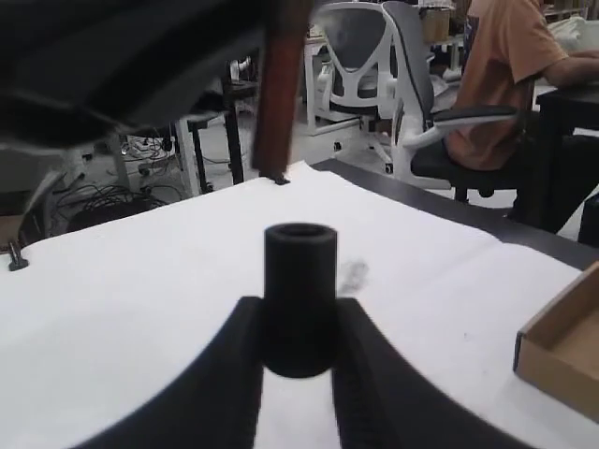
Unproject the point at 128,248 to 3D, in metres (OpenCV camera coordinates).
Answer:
(-0.233, 0.060, 0.622)

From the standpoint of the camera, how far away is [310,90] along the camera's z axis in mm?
3713

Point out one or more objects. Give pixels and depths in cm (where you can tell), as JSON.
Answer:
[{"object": "box", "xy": [562, 356]}, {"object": "sleeve", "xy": [299, 290], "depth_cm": 10.8}]

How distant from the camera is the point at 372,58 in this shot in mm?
2703

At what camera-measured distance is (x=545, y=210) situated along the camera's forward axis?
56.68 inches

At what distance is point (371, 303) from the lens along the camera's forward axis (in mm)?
476

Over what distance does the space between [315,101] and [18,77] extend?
3.739 meters

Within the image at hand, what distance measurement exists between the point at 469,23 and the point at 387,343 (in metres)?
1.772

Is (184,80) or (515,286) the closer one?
(184,80)

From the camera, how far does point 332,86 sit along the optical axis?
2.991m

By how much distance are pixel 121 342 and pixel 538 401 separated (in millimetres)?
365

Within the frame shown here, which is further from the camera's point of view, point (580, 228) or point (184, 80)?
point (580, 228)

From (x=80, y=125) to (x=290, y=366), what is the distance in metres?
0.082

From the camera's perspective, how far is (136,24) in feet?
0.312

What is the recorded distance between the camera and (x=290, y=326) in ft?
0.356

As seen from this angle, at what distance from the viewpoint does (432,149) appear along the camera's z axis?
181.7cm

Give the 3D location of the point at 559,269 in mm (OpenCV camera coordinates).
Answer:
(286, 73, 512)

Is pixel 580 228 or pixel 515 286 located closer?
pixel 515 286
